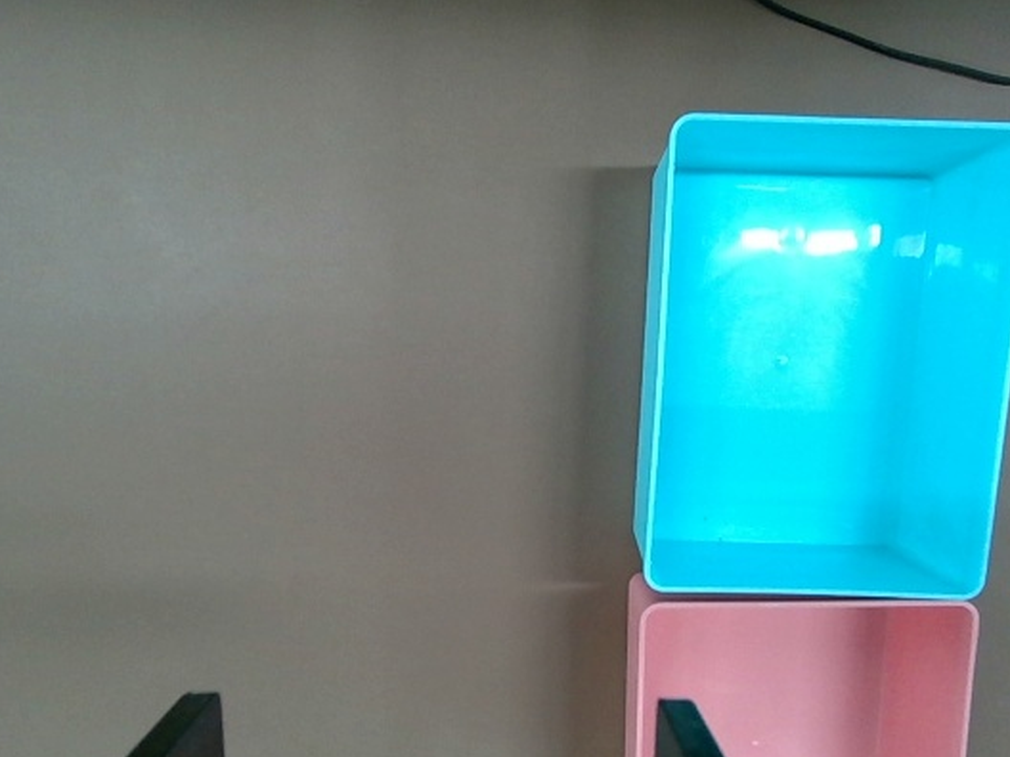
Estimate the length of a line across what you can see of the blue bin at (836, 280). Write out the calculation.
True size ≈ 32.3 cm
Edge pixels: (822, 593), (849, 119)
Size in the image = √((849 − 822)² + (593 − 119)²) = 475 px
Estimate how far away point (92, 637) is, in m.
0.632
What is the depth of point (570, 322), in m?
0.593
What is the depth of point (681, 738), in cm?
12.9
